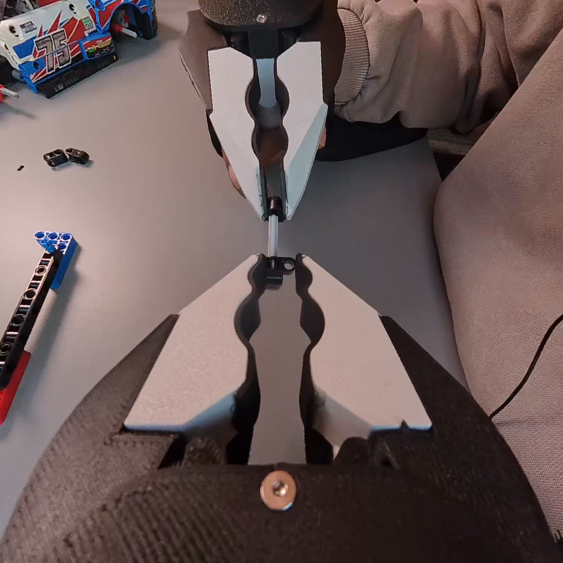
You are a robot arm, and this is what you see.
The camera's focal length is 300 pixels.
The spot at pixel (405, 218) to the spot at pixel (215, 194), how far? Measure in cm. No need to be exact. 17 cm
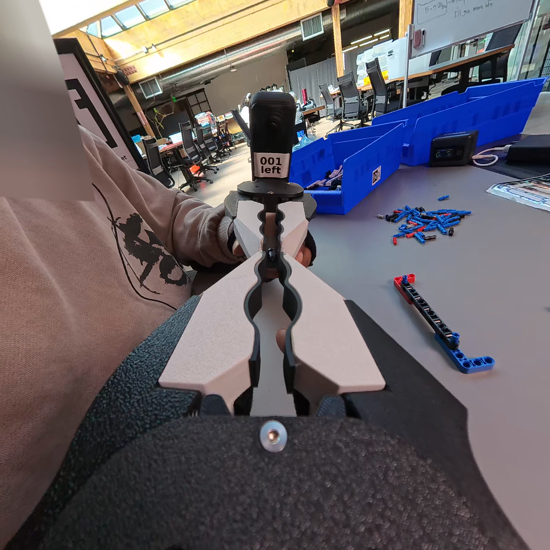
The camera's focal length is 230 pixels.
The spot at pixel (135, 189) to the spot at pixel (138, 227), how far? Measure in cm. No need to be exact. 8 cm
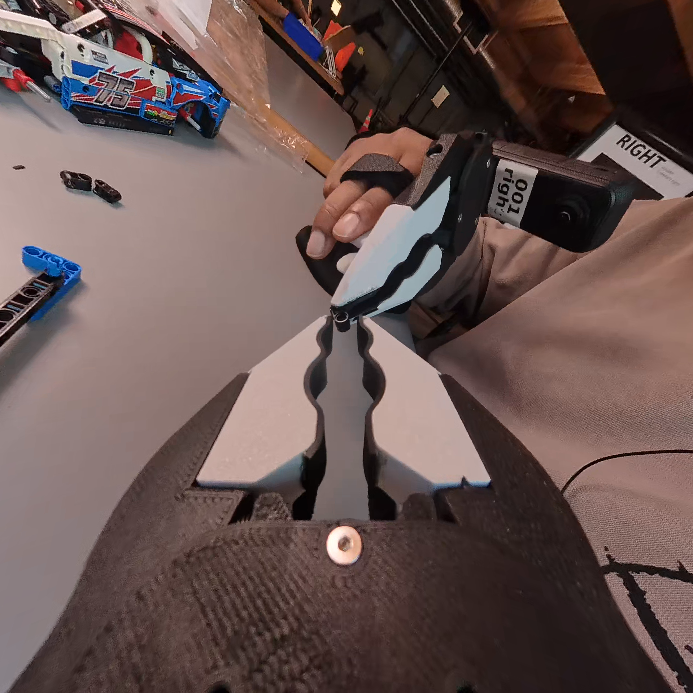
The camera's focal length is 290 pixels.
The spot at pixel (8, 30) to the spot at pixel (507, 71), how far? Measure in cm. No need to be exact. 678 cm
